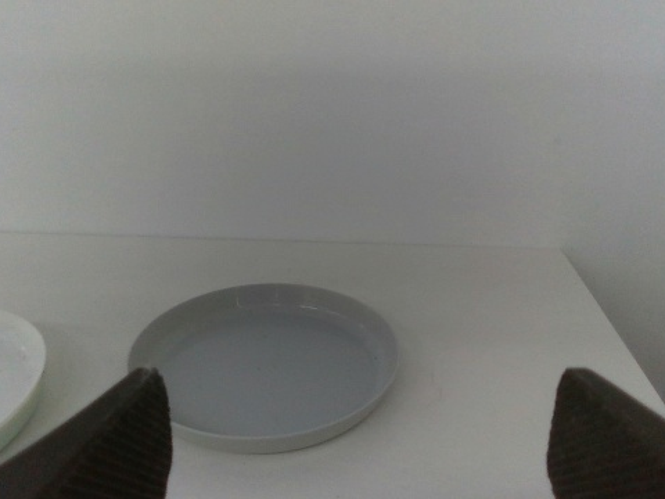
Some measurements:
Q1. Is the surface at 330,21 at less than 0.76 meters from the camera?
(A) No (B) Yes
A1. B

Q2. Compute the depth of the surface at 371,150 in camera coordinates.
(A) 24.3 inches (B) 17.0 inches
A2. A

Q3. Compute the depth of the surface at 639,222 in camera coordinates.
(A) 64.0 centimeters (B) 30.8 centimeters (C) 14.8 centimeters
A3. A

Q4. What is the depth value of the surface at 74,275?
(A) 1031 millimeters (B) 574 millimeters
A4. B

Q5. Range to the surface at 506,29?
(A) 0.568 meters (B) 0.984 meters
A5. A

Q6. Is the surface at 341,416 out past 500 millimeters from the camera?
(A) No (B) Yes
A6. A

